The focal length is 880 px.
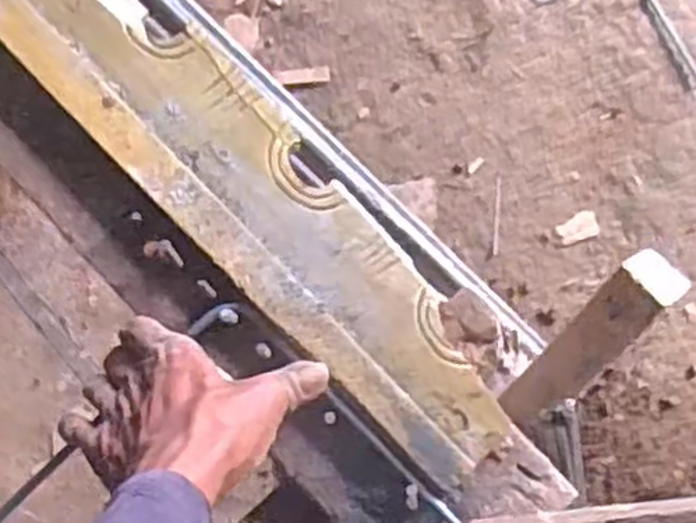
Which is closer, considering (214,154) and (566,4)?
(214,154)

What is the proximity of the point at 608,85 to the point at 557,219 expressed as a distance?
206 millimetres

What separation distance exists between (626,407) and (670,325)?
0.444ft

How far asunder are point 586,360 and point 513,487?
77.5cm

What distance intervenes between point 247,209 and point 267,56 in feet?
2.915

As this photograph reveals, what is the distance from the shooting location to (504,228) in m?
1.294

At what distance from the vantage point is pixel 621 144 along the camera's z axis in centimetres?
129.8

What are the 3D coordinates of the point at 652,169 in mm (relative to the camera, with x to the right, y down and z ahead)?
(433, -128, 1298)

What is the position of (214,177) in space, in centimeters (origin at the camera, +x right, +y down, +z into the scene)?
(-7.8, -4.7, 51.2)

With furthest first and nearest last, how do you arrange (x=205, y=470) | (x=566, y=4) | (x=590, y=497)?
(x=566, y=4)
(x=590, y=497)
(x=205, y=470)

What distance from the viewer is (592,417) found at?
1.216m

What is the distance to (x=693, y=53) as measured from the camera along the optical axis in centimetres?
133.5

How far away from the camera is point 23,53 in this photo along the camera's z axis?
1.715ft

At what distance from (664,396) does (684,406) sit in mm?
31

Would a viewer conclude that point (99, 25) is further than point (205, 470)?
Yes

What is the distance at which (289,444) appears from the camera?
49.6cm

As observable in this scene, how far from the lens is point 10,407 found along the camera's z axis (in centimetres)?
126.9

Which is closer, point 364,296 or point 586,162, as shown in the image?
point 364,296

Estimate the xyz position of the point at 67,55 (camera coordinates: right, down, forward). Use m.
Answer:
(-0.165, -0.120, 0.524)

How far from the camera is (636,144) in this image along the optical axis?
1.298 meters

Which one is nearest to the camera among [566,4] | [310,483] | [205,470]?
[205,470]

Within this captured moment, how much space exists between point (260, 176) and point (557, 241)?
0.851 meters

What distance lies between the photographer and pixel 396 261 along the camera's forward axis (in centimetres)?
50.7
